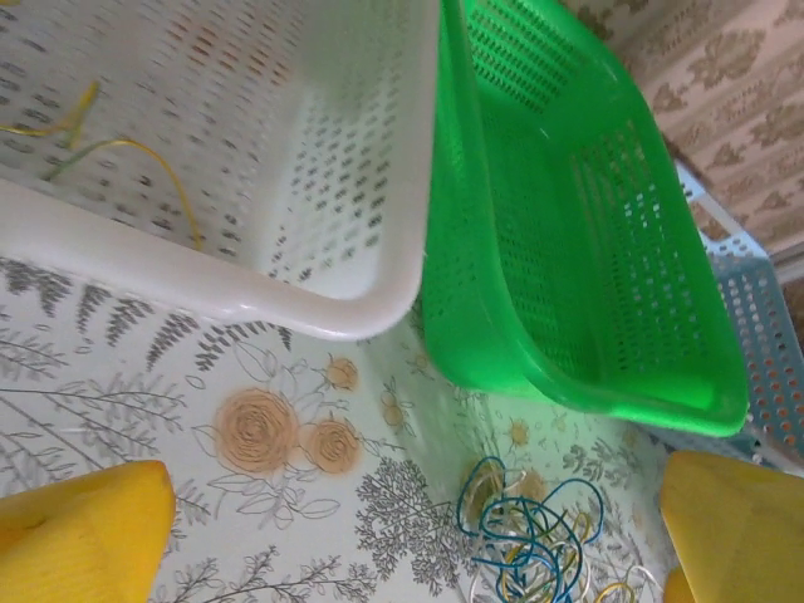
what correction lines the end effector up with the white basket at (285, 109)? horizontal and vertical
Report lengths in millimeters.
Left: 80 millimetres; up: 46 millimetres.
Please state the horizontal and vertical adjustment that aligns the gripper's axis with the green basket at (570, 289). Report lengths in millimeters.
Right: 144 millimetres; down: 108 millimetres.
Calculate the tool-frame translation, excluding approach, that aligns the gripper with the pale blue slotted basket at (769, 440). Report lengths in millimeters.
Right: 279 millimetres; down: 188 millimetres.
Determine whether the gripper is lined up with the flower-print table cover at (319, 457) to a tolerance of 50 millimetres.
No.
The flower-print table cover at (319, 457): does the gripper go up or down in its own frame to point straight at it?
Down.
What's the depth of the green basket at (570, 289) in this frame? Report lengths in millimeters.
Approximately 436 millimetres.
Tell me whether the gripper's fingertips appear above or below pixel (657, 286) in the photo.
Below.
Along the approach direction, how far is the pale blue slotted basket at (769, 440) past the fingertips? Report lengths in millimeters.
Approximately 222 millimetres.
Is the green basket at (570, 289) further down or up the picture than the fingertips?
Up.
